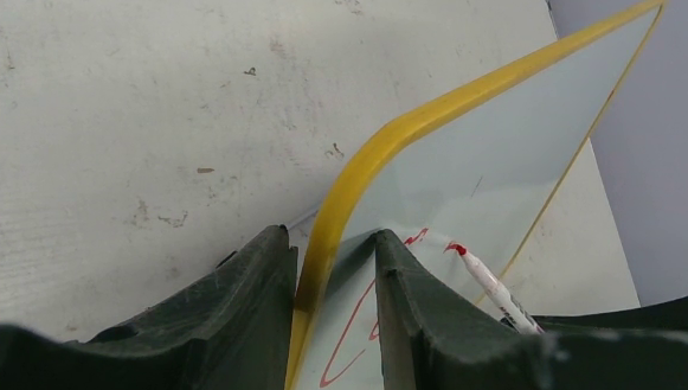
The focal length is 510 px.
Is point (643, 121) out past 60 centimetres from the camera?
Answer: Yes.
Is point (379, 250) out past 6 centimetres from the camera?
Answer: Yes.
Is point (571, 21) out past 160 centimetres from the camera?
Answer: No.
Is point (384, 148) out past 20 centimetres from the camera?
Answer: No.
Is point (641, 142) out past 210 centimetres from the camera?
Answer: No.
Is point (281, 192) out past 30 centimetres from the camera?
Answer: Yes.
